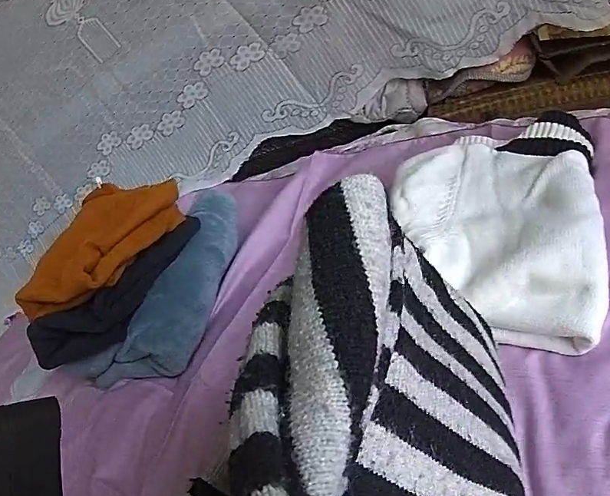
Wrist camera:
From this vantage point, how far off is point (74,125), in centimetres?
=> 75.4 centimetres
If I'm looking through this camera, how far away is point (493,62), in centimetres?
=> 56.2 centimetres
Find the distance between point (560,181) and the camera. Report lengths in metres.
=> 0.356 metres
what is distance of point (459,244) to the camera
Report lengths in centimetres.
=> 36.0 centimetres
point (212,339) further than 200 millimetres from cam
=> yes
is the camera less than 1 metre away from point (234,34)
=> yes
